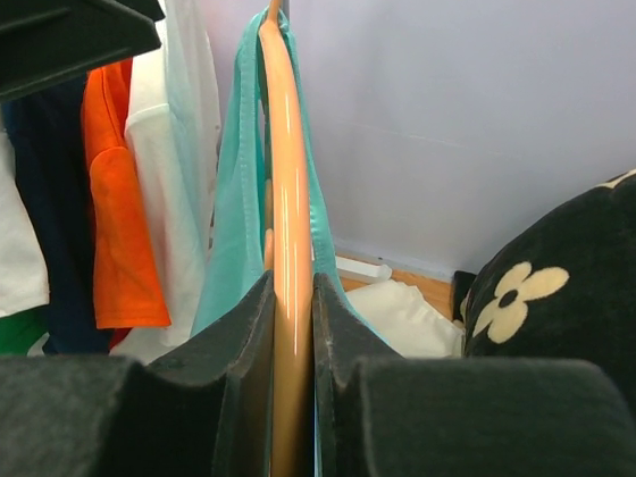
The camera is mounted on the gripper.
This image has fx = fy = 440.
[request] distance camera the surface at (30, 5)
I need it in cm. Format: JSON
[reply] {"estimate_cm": 16.8}
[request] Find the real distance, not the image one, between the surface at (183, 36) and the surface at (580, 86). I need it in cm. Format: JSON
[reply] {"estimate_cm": 50.2}
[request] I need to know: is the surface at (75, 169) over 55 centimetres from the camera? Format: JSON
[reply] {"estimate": false}
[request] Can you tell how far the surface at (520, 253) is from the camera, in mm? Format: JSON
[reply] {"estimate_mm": 503}
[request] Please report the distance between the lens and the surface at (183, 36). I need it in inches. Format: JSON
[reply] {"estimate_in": 14.1}
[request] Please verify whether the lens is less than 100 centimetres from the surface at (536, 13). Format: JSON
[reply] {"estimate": true}
